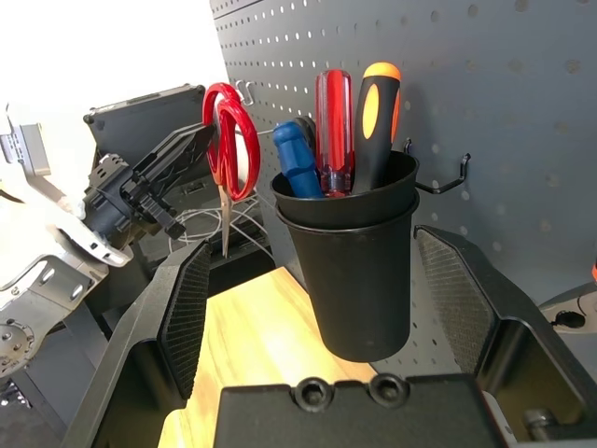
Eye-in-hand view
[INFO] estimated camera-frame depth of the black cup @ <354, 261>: 9.1 inches.
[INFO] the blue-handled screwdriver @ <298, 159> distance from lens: 9.7 inches.
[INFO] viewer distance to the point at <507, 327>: 3.2 inches.
